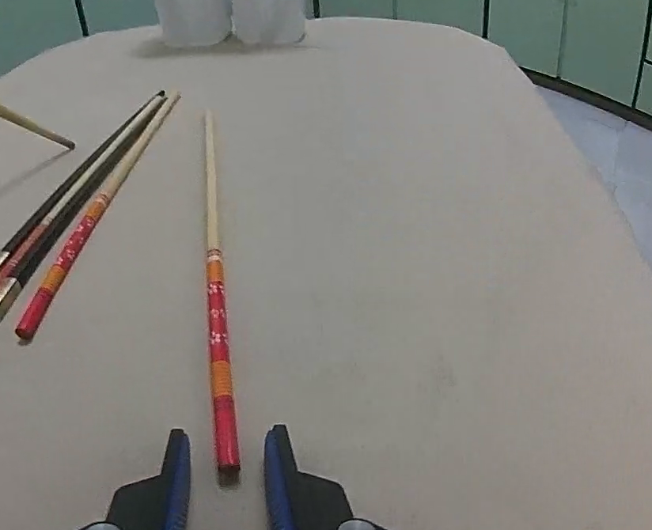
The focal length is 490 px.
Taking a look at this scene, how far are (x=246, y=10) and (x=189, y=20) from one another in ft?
0.186

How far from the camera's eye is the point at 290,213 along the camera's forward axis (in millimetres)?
207

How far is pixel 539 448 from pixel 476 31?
231.0 centimetres

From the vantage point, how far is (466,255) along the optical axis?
187mm

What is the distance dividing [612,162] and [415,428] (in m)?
1.673

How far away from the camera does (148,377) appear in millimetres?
139

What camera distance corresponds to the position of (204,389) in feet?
0.447

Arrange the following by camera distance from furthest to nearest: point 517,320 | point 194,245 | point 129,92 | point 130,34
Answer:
point 130,34, point 129,92, point 194,245, point 517,320

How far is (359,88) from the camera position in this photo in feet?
1.081

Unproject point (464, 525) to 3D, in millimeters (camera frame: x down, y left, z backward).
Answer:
(63, -38, -106)

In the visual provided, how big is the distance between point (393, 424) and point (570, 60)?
2.229 m

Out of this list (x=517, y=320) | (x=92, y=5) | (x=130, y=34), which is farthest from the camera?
(x=92, y=5)

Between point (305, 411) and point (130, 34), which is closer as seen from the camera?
point (305, 411)

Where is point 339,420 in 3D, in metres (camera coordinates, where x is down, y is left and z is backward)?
(0.043, -0.005, -0.130)

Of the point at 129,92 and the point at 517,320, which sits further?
the point at 129,92

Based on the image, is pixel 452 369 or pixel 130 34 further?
pixel 130 34

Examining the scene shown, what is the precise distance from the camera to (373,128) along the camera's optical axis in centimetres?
27.5

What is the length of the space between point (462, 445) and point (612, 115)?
7.288ft

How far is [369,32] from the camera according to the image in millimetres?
473

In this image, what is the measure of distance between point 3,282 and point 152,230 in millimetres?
67

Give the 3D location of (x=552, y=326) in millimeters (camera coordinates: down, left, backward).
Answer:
(19, -82, -160)

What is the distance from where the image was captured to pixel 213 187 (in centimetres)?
21.5

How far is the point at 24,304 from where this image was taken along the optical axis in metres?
0.161
